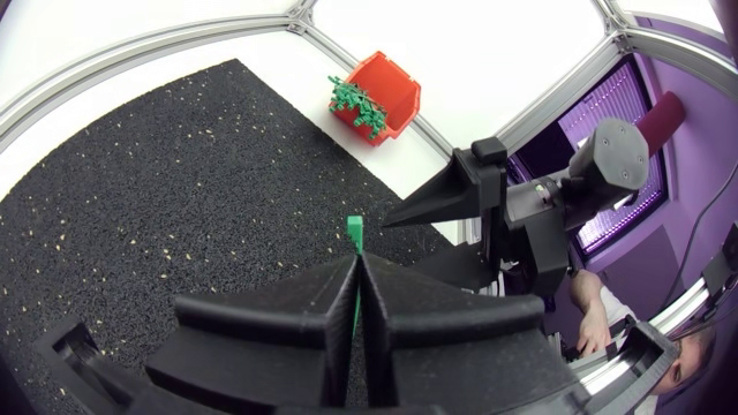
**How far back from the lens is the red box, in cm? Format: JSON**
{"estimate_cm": 61.5}

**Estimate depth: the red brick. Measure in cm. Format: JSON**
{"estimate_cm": null}

